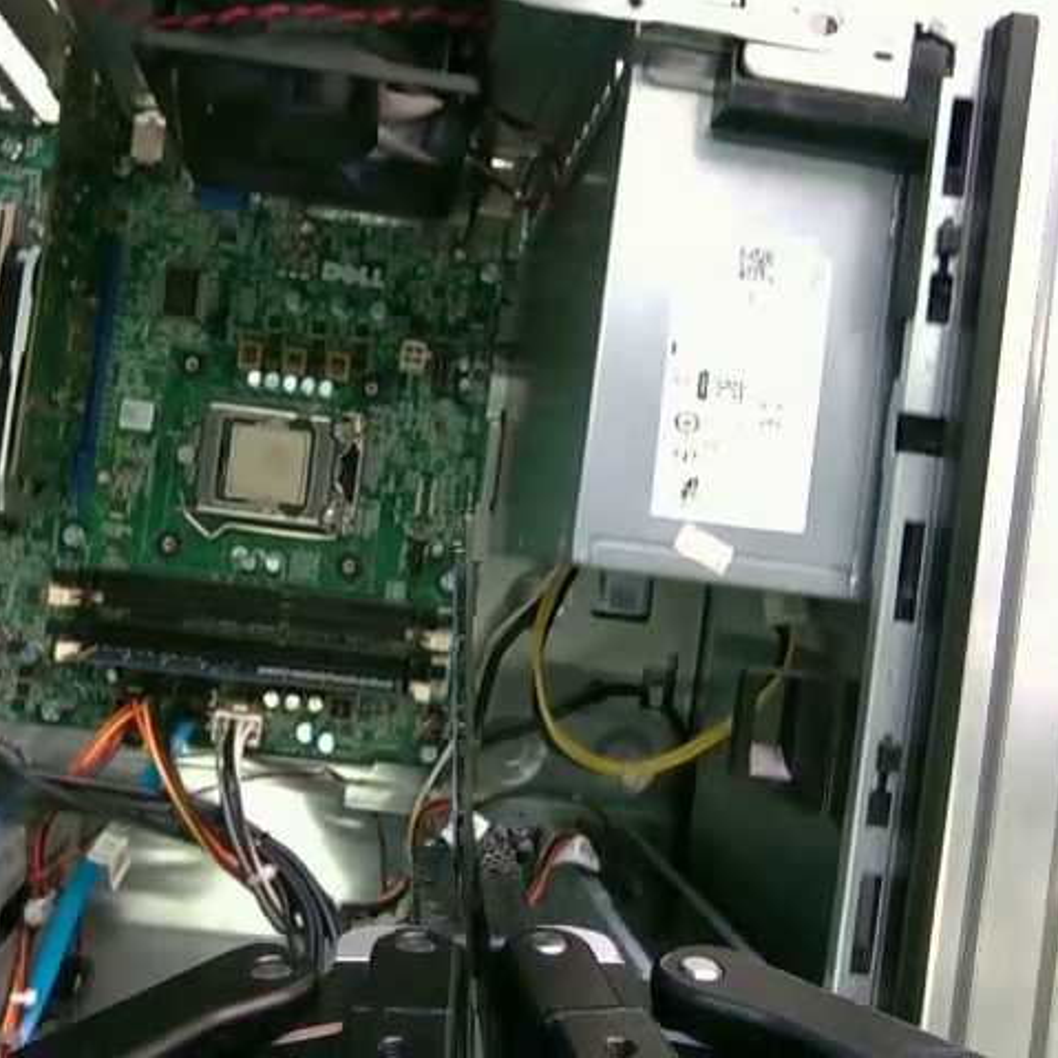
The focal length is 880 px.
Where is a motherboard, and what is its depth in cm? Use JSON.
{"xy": [184, 462], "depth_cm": 35.9}
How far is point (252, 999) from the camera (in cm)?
9.7
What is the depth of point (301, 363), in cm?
36.0
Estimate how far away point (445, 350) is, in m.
0.371
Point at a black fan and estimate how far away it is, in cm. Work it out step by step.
Position in the image: (347, 107)
Edge pixels: (162, 107), (480, 107)
Apparent span = 480 - 162 = 318 px
Actual span ~ 9.4 cm
Distance = focal length * actual span / apparent span = 880 * 9.4 / 318 = 26.0 cm
